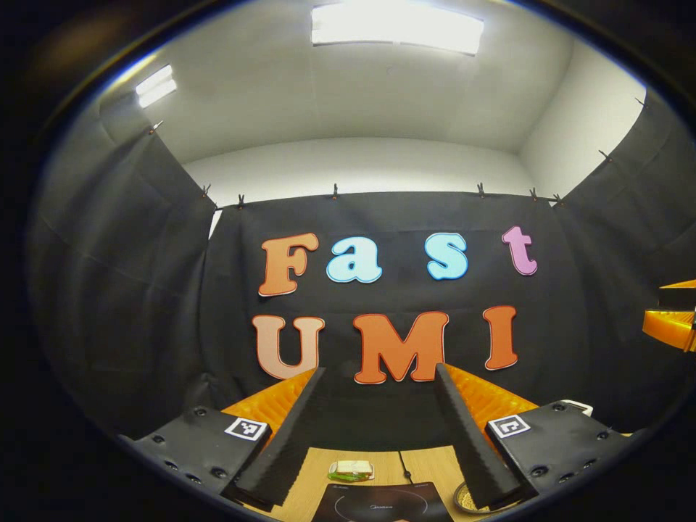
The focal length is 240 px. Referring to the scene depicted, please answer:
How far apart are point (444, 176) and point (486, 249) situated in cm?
148.3

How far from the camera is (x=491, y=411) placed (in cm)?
6.7

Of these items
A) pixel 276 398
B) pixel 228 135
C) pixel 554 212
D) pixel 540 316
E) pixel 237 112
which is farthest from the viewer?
pixel 228 135

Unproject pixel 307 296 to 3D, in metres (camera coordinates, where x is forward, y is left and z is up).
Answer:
(0.857, 0.155, -0.151)

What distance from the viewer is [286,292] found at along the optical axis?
0.87m

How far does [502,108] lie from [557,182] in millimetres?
1061

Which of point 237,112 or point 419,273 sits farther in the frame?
point 237,112

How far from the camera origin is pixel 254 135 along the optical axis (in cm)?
212.3

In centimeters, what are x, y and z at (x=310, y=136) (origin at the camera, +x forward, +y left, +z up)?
(226.1, 47.2, 161.2)

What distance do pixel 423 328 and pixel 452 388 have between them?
2.258ft

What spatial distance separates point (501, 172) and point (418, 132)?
3.515 ft

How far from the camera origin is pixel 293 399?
104 millimetres

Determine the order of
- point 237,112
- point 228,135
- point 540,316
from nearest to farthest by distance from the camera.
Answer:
point 540,316, point 237,112, point 228,135

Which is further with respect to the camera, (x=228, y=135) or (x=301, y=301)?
(x=228, y=135)

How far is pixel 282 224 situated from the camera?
1056 mm

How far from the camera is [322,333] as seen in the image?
0.78 meters

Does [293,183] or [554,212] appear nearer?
[554,212]

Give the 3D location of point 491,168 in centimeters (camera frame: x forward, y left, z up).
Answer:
(198.7, -155.1, 118.5)

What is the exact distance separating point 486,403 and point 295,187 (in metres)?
2.18

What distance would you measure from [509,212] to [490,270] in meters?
0.43

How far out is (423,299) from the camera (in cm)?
78.5

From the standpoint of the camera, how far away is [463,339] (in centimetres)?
68.7

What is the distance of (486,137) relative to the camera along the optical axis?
6.392 feet
